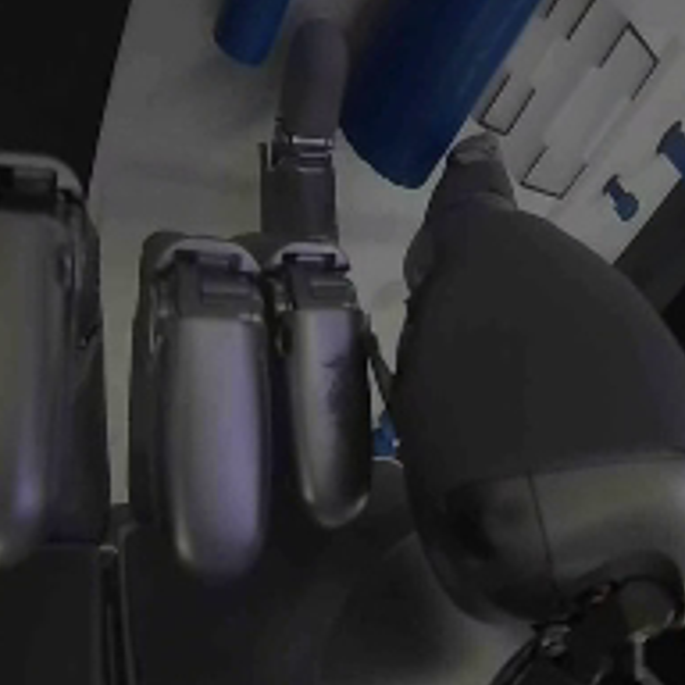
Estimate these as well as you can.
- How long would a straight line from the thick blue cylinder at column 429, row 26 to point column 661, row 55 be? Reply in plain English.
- That's roughly 17.1 centimeters.
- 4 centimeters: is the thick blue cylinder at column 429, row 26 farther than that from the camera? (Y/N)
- Y
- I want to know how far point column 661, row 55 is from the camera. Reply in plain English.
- Point column 661, row 55 sits about 18.7 centimeters away.
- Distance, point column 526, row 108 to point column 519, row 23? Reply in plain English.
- Close to 6.1 centimeters.
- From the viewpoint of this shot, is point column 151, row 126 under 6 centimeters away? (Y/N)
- N
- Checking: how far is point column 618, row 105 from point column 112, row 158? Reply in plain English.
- Just about 19.0 centimeters.
